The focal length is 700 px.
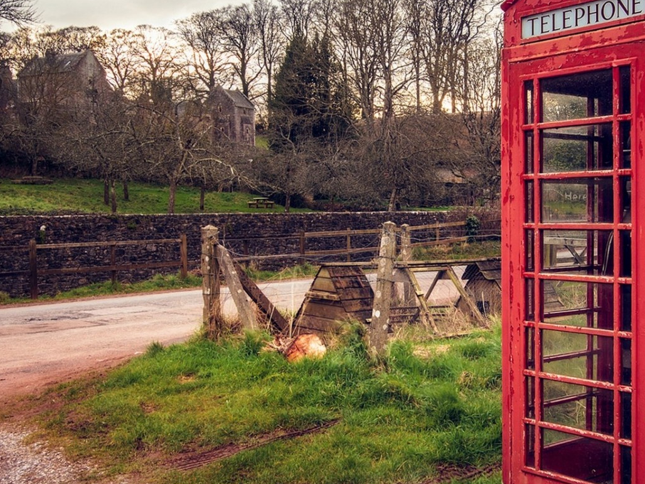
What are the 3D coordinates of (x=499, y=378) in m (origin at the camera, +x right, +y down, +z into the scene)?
(1.61, 1.24, 6.24)

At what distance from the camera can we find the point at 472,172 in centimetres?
3140

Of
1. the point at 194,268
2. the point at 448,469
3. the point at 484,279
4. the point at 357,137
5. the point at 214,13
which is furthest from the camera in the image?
the point at 214,13

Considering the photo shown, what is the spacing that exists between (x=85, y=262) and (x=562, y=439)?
18.5m

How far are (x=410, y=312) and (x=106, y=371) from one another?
12.4 ft

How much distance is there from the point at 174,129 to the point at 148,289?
1450cm

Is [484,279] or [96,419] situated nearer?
[96,419]

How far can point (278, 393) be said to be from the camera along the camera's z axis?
6.35 metres

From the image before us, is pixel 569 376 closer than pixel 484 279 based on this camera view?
Yes

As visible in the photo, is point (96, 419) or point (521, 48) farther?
point (96, 419)

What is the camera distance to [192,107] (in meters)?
32.5

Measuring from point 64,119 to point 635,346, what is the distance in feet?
131

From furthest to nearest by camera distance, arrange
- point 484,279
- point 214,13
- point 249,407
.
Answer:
1. point 214,13
2. point 484,279
3. point 249,407

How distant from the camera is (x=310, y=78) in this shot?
1625 inches

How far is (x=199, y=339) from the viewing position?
8.87 meters

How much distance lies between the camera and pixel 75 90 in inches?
1614

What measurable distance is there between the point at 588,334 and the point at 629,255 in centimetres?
45

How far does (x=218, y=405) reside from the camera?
633 centimetres

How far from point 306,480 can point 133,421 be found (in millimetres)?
2109

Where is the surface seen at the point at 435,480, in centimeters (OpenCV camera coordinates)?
(73, 153, 446)

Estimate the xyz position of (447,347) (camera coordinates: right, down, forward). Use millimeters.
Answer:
(1399, 1178, 7760)

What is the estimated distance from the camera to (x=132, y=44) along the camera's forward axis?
123 feet

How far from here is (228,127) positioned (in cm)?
5084
